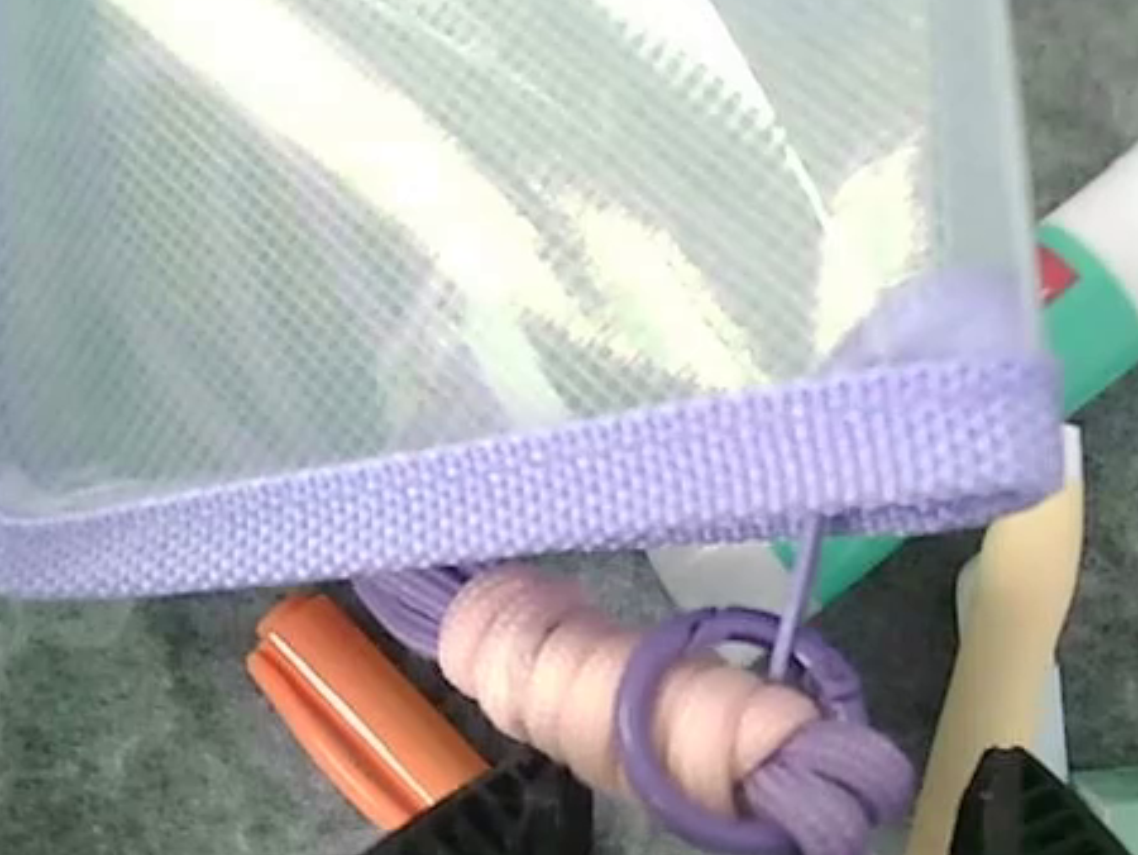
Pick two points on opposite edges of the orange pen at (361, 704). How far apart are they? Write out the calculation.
Actual size ≈ 1.5 cm
Edges: (310, 753), (398, 670)
Size in the image = sqrt((398 - 310)^2 + (753 - 670)^2) = 121 px
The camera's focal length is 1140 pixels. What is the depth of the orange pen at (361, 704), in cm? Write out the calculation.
Depth = focal length * actual size / size in the image = 1140 * 1.5 / 121 = 14.1 cm
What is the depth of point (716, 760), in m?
0.11
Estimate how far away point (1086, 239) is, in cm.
12.3
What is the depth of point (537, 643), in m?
0.12
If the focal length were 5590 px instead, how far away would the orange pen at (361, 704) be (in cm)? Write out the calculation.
Depth = focal length * actual size / size in the image = 5590 * 1.5 / 121 = 69.3 cm
